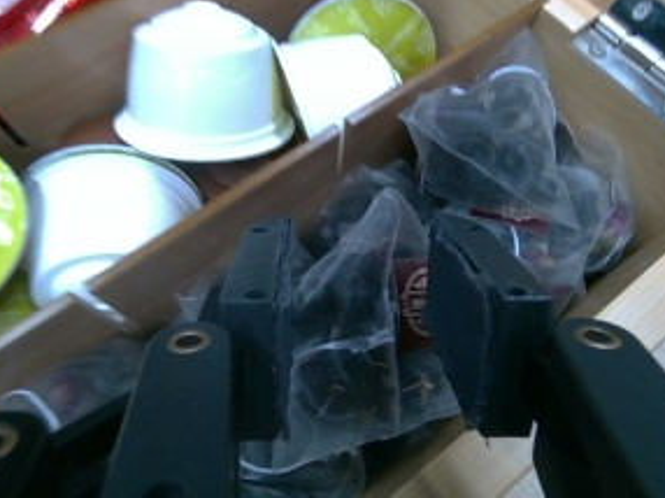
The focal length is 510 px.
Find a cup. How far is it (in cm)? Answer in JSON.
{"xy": [203, 115], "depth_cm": 13.4}
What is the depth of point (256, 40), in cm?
13.8
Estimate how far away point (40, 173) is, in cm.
13.2
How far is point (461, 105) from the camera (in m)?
0.12
